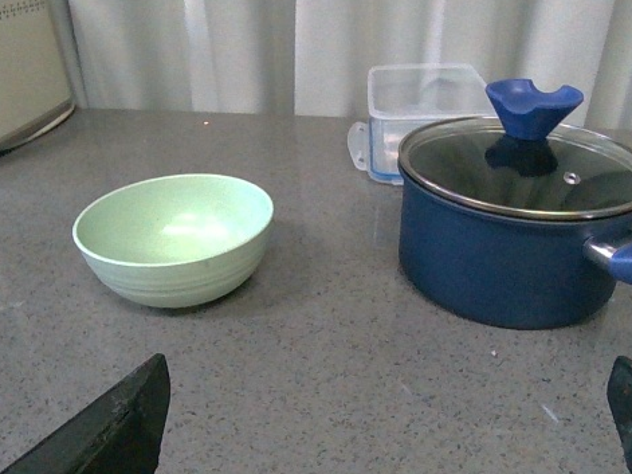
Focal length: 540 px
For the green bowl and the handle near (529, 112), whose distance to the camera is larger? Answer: the green bowl
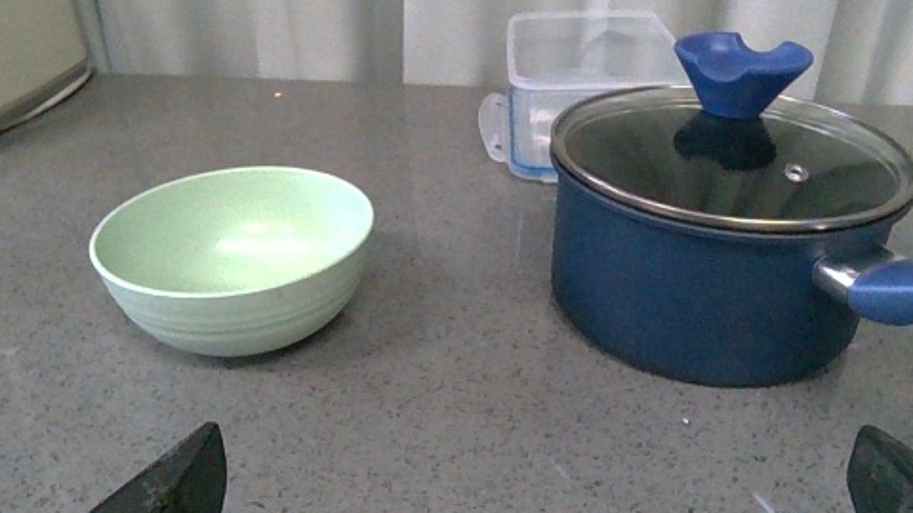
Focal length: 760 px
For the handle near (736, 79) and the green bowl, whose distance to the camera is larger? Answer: the green bowl
